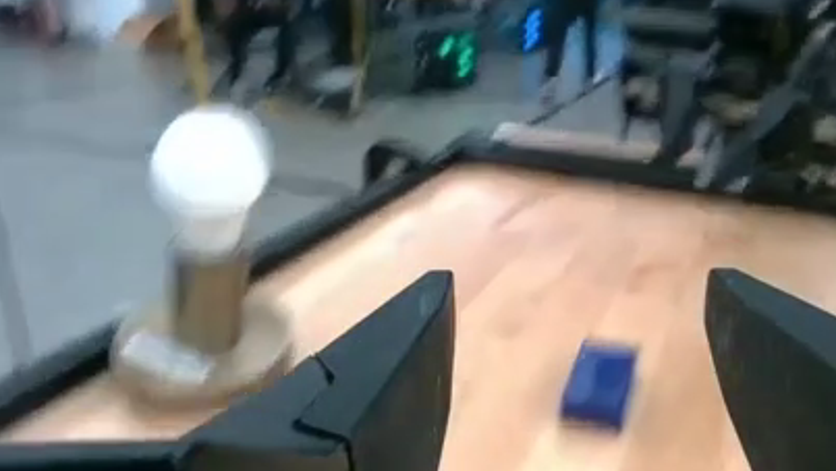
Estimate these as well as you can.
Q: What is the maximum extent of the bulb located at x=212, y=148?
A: 8.0 centimetres
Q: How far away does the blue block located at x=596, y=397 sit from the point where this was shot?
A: 36.7 centimetres
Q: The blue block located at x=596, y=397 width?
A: 3.2 centimetres
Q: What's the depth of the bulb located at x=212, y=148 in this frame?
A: 34.8 centimetres
